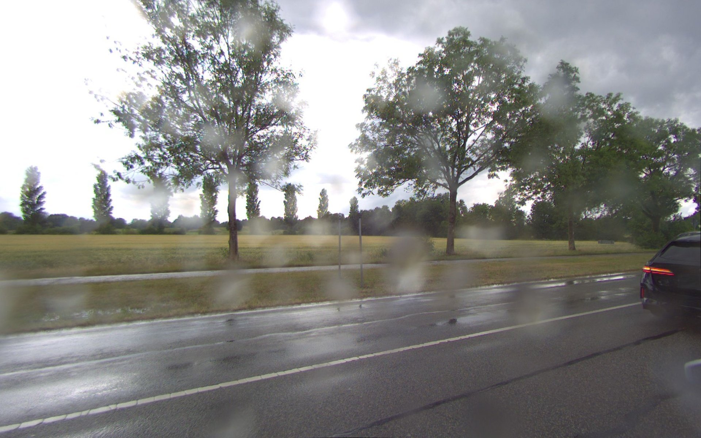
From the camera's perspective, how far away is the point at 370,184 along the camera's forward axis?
20.4 meters

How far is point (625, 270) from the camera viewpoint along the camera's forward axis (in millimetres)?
5435

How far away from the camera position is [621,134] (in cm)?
2626

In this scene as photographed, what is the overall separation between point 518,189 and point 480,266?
1776 cm

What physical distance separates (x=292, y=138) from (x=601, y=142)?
91.5 feet

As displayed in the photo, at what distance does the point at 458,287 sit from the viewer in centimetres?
1005

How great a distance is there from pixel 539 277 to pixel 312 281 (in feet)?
24.9

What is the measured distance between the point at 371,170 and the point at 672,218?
8115 centimetres

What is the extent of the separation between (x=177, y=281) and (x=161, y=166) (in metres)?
6.33

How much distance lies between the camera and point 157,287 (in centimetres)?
925

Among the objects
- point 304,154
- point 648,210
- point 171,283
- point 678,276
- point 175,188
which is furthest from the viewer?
point 648,210

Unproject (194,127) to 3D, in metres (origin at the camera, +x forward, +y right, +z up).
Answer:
(12.00, -5.30, 3.01)

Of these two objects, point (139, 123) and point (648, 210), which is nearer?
point (139, 123)

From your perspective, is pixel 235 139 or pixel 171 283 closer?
pixel 171 283

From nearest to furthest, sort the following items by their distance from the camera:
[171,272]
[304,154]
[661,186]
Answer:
[171,272], [304,154], [661,186]

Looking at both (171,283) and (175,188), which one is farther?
(175,188)

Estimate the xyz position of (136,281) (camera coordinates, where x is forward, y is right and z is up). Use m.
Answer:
(10.01, -6.04, -1.61)

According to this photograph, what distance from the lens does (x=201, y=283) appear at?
9.95 metres

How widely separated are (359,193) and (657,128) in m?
33.5

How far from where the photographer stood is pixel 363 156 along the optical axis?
1801 centimetres

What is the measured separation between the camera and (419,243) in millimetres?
22887

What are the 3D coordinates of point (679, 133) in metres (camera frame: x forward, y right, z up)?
(31.83, 28.91, 7.53)

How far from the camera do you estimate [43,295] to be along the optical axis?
8.09m
